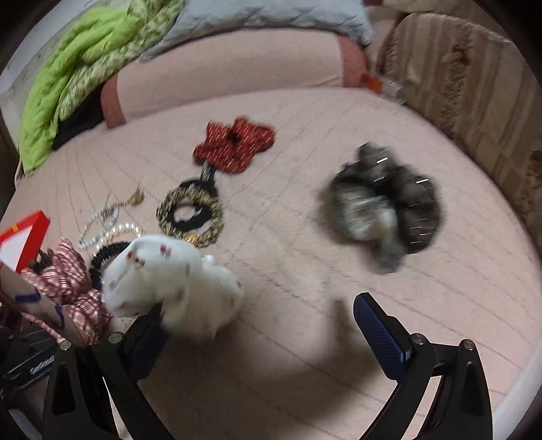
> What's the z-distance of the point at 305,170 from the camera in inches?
8.4 inches
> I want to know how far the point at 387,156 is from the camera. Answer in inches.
5.6 inches
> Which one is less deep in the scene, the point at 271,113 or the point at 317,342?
the point at 317,342
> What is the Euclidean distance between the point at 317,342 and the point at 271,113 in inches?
13.4 inches
